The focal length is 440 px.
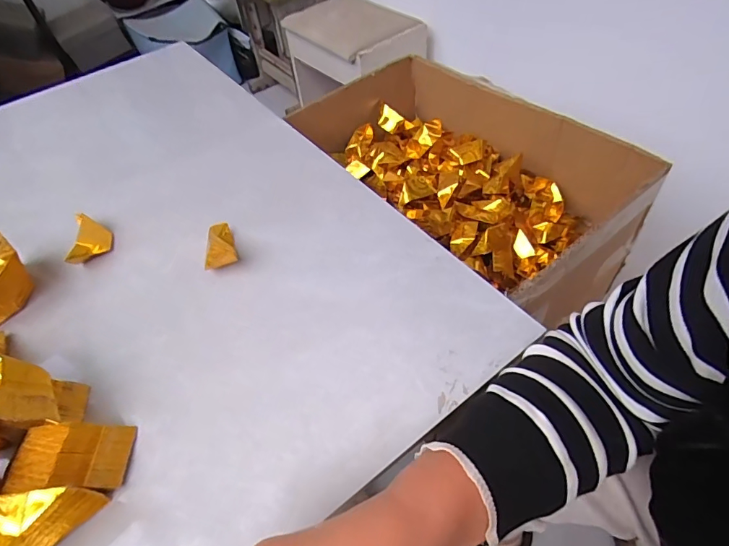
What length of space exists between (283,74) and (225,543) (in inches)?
60.45

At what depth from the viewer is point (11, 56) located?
4.819ft

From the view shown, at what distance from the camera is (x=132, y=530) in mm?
296

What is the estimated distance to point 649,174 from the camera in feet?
1.75

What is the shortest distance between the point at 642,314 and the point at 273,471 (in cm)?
26.7

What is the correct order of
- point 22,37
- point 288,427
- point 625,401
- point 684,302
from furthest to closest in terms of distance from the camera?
point 22,37
point 288,427
point 625,401
point 684,302

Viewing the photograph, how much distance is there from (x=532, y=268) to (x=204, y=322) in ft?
1.39

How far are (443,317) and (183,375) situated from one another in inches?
8.83

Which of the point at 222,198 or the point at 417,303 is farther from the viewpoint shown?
the point at 222,198

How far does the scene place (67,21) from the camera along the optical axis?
1.63m

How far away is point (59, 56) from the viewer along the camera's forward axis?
1.57 metres

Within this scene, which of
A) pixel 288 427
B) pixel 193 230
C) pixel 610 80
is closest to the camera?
pixel 288 427

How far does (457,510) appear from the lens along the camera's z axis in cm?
23.6

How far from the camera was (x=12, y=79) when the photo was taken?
148.3cm

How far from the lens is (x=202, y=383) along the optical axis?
0.35 metres

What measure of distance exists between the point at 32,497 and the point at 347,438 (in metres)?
0.20

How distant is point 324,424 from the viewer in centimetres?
32.9

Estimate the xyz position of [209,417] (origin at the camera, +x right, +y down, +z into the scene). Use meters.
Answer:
(-0.121, 0.113, 0.339)

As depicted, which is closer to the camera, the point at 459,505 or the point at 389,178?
the point at 459,505

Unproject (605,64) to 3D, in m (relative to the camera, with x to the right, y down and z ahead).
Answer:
(0.466, -0.403, 0.841)

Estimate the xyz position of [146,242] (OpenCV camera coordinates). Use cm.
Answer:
(-23.4, -3.3, 47.0)

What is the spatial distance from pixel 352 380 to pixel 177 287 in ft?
0.65

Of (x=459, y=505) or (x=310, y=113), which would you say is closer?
(x=459, y=505)
